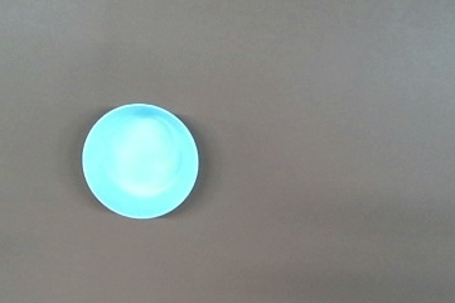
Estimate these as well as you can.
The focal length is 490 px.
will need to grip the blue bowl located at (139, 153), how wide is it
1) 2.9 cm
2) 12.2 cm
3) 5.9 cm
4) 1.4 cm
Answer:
2
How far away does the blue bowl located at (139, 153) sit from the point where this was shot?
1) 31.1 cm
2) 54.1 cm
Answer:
2
